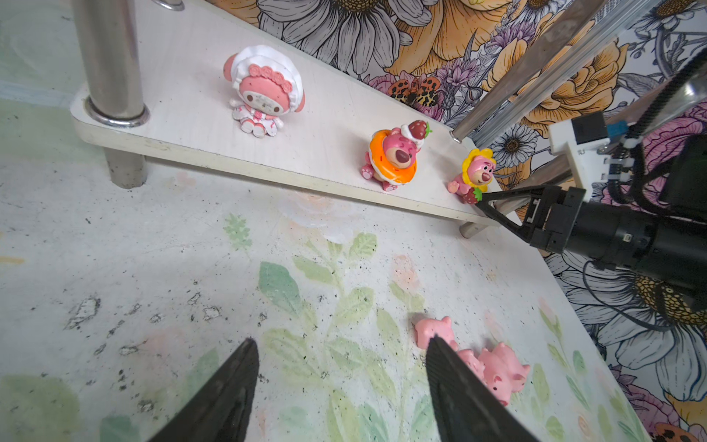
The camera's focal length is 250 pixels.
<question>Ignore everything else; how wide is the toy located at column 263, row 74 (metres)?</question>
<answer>The true width of the toy located at column 263, row 74 is 0.047 m.</answer>
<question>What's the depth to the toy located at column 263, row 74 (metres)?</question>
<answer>The distance between the lens and the toy located at column 263, row 74 is 0.171 m.</answer>
